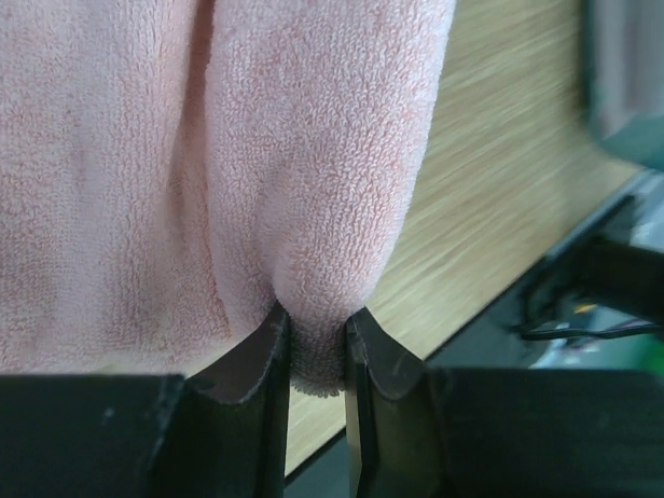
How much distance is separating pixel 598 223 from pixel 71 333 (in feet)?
1.42

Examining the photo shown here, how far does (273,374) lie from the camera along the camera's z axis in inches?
3.50

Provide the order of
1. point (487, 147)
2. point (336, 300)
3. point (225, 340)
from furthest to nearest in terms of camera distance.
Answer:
1. point (487, 147)
2. point (225, 340)
3. point (336, 300)

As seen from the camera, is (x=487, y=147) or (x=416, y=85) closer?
(x=416, y=85)

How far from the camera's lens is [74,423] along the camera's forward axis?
0.03m

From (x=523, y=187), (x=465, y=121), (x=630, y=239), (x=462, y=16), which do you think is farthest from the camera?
(x=630, y=239)

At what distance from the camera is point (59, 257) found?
0.14 metres

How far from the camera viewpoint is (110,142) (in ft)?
0.45

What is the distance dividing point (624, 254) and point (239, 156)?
36.4 cm

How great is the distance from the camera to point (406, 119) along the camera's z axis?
0.12 metres

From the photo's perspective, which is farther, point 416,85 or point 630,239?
point 630,239

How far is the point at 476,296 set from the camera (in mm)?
314

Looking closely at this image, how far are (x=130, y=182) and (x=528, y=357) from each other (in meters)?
0.38

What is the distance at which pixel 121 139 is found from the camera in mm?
139

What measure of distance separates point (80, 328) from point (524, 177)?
0.29 m

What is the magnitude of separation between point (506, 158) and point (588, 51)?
0.11 meters

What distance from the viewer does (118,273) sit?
150mm

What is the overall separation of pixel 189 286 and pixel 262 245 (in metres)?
0.05

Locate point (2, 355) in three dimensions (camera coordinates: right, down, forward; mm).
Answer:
(-110, 36, 140)

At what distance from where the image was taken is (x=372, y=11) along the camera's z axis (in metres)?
0.12

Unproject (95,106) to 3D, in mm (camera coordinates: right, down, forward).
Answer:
(-76, -46, 134)

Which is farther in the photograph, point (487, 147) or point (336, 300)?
point (487, 147)

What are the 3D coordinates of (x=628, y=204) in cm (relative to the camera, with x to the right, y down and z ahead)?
(30.3, -4.6, 42.8)
